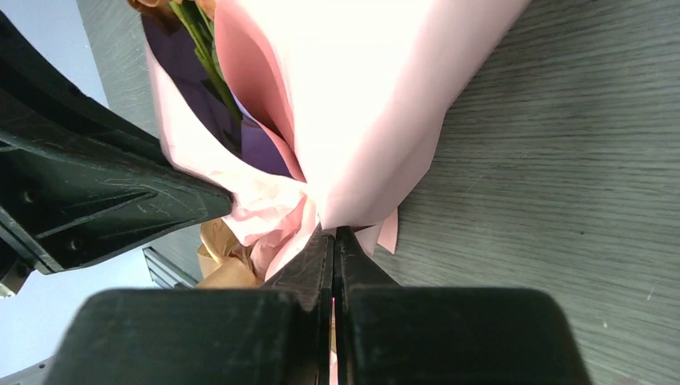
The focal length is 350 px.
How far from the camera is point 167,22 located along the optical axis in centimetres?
15.7

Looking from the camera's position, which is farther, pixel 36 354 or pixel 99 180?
pixel 36 354

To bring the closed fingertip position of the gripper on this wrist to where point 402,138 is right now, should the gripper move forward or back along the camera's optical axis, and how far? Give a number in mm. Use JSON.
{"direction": "back", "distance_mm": 36}

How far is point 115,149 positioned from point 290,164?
0.076m

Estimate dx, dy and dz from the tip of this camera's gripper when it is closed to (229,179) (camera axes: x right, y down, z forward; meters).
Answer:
(-0.050, -0.024, 0.013)

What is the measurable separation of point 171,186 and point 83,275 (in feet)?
2.241

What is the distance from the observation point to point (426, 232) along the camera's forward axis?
17.7 centimetres

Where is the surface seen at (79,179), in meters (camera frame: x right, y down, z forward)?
(-0.112, -0.006, 0.146)

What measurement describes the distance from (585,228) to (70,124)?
0.208 m

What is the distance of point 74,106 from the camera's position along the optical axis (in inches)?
5.82

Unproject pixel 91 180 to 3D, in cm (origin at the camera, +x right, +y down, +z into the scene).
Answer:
(-10.8, -0.6, 14.8)

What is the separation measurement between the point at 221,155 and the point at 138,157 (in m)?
0.038

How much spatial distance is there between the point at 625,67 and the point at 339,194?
0.097 meters

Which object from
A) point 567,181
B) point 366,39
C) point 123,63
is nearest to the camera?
point 366,39

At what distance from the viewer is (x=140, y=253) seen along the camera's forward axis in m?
0.735

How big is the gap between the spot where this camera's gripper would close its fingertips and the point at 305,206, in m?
0.021

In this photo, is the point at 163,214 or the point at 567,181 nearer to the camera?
the point at 567,181

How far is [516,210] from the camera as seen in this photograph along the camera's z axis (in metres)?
0.140

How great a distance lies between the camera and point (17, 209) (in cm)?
13.7

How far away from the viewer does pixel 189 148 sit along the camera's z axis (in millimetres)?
154

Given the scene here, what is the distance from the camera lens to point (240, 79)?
0.137 meters

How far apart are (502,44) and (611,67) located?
3.6 cm

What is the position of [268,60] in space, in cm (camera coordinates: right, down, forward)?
(-2.8, -5.1, 13.2)

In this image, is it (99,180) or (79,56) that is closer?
(99,180)

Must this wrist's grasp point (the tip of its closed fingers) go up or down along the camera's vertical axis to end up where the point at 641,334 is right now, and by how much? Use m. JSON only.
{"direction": "down", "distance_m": 0.033}

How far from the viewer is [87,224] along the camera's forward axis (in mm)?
163

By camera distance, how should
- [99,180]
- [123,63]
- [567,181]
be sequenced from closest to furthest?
[567,181] < [99,180] < [123,63]
